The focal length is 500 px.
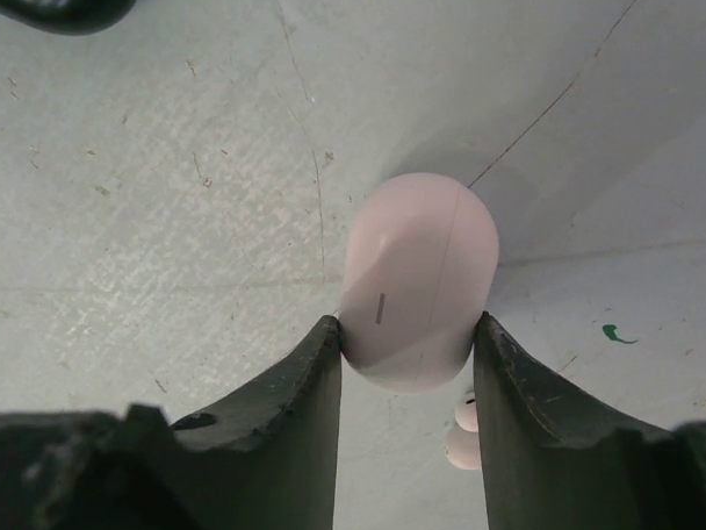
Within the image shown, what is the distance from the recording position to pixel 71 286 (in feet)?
0.580

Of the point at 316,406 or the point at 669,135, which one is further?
the point at 669,135

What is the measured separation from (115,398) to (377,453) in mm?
102

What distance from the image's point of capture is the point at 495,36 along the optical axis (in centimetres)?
11.7

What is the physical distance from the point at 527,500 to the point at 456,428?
0.358 ft

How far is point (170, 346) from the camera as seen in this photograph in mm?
183

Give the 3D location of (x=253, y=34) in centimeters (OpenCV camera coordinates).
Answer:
(-2.4, -5.7, 12.7)

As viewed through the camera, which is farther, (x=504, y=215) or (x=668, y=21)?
(x=504, y=215)

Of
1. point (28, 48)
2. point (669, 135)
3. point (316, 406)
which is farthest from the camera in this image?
point (28, 48)

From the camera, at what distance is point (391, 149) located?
13.5 centimetres

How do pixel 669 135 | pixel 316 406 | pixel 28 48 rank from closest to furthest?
pixel 316 406, pixel 669 135, pixel 28 48

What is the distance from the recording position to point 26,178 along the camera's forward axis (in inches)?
6.28

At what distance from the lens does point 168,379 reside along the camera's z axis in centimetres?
19.1

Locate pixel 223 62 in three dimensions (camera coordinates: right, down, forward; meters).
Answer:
(-0.032, -0.052, 0.132)

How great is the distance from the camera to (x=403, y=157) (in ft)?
0.443

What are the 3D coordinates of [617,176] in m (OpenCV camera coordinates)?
(0.071, -0.024, 0.126)

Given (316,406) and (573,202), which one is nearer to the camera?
(316,406)

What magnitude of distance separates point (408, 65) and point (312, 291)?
74mm

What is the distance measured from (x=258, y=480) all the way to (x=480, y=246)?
8.0cm

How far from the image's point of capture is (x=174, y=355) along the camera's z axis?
0.606ft

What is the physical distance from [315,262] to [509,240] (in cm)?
5.9

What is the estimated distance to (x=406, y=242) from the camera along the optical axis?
0.121 metres
